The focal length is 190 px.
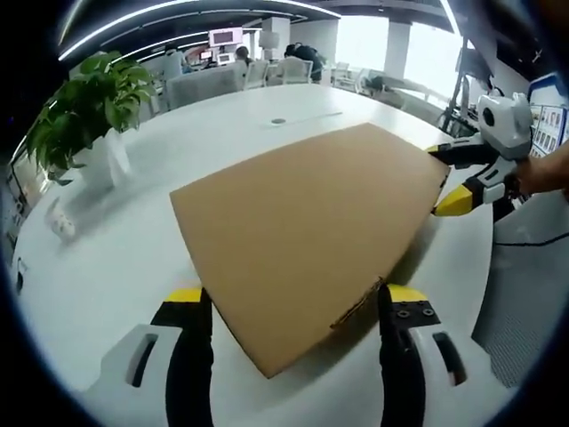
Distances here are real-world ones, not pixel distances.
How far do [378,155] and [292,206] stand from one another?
0.418 feet

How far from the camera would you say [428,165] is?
7.33 inches

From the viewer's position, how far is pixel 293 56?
2600mm

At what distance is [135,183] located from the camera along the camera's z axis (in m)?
0.30

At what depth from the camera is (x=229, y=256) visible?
102 mm

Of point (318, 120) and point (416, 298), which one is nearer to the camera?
point (416, 298)

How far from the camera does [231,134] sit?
16.94 inches

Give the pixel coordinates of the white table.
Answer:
(124, 249)

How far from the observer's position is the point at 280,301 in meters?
0.09

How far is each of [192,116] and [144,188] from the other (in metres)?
0.44

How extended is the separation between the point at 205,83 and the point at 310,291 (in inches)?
44.73

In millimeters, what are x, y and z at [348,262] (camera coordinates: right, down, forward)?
(32, 32, 102)

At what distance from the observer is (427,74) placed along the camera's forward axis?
9.258 ft

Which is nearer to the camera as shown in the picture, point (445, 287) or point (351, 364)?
point (351, 364)

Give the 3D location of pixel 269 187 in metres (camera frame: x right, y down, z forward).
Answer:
(-0.018, -0.015, 0.145)

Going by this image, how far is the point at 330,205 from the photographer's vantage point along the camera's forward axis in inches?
5.27

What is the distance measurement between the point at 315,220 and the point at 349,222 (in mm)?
24

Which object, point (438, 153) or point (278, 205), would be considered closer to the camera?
point (278, 205)
